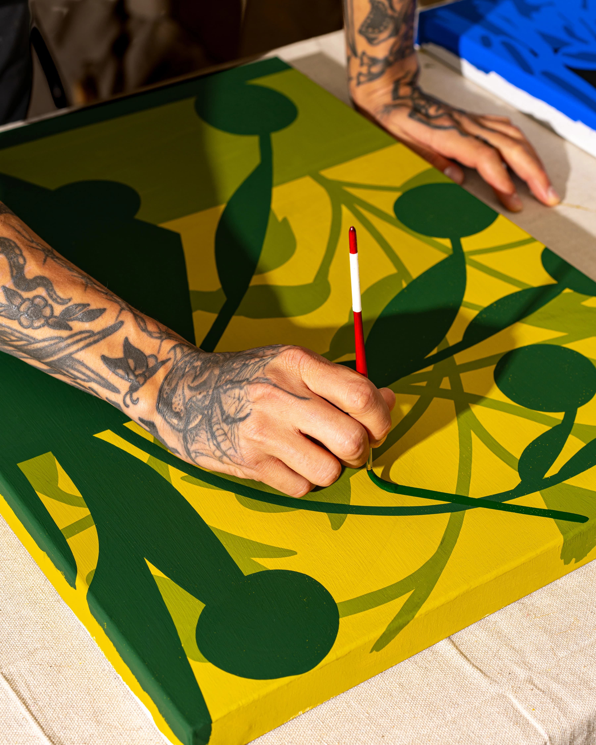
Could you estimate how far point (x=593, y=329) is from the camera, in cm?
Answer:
I'd say 88.4 centimetres.
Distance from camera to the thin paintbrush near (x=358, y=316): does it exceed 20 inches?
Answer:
yes
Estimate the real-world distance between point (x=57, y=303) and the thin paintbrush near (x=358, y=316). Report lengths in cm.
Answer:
Looks like 23.4 centimetres.
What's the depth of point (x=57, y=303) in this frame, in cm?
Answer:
I'd estimate 81.8 centimetres.
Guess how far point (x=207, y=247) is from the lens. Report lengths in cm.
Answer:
Roughly 97.0 centimetres.
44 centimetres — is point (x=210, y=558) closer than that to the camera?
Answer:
no
